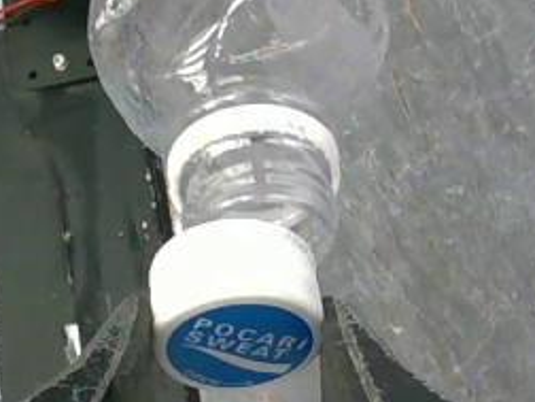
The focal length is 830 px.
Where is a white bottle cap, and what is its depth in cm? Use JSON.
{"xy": [236, 292], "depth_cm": 12.9}
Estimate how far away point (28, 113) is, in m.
0.552
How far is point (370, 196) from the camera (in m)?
0.523
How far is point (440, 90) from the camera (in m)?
0.537
